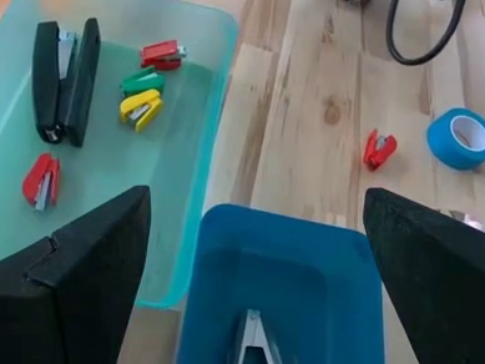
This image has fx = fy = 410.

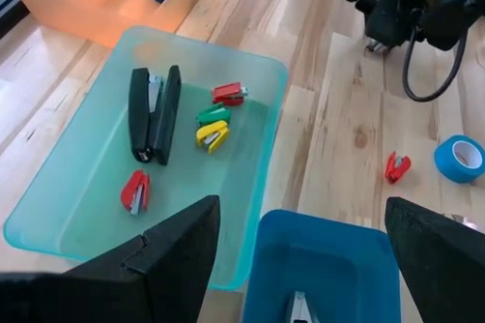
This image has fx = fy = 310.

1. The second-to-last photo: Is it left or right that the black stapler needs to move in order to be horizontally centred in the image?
right
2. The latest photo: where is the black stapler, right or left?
left
